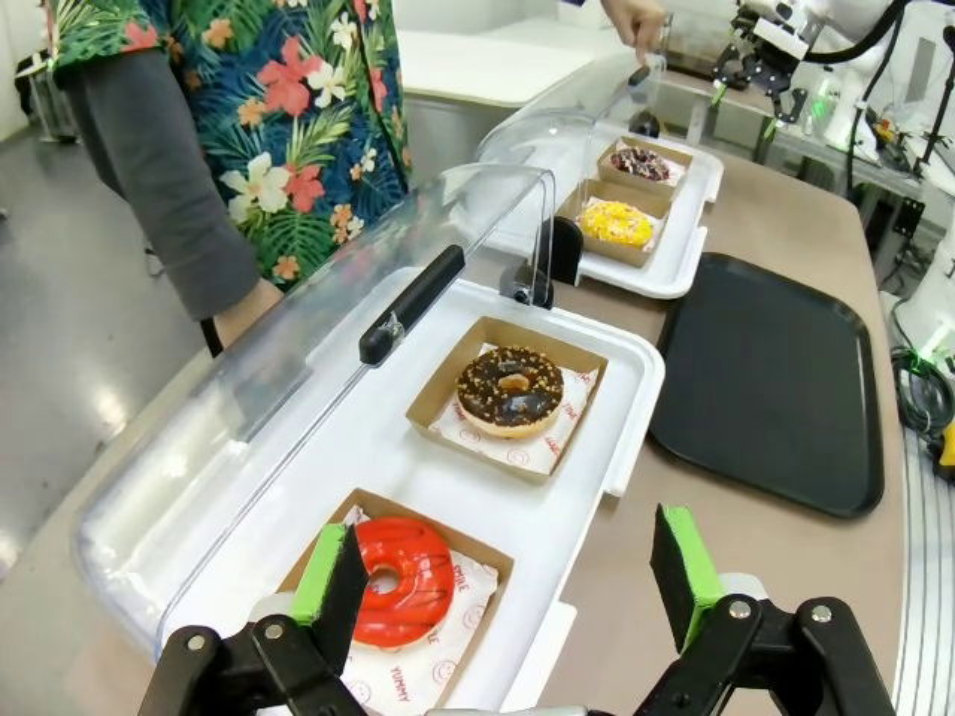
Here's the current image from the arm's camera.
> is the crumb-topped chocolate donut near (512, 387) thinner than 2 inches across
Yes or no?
no
